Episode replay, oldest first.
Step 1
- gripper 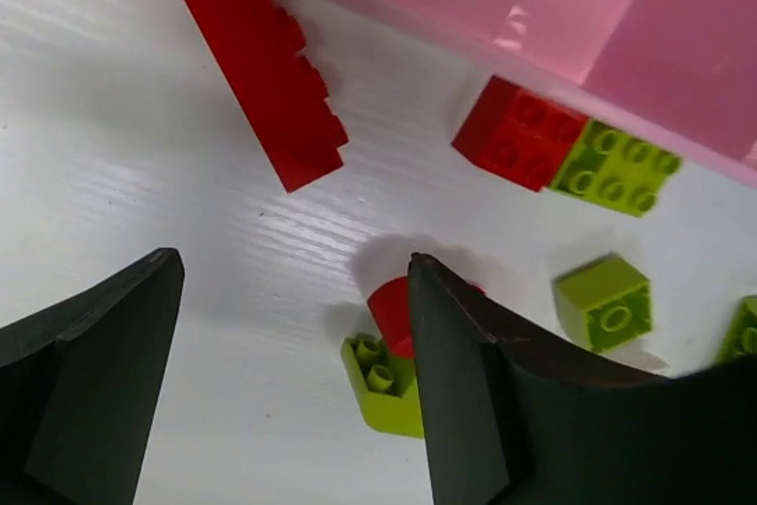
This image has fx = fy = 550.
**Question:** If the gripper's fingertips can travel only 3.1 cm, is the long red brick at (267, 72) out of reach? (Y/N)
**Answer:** Y.

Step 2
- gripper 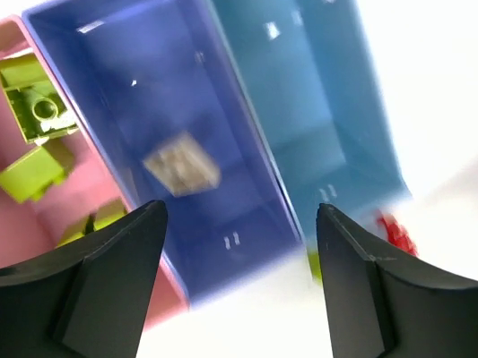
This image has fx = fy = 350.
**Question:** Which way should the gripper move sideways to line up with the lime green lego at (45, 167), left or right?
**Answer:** Left.

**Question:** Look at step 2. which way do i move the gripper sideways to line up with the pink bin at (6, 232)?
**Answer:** Left.

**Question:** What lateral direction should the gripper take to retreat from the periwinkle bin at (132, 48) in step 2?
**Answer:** Right.

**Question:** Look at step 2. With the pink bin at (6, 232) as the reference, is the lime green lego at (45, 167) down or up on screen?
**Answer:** Up.

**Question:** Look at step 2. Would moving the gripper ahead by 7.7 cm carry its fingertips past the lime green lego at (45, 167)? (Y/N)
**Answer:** Y.

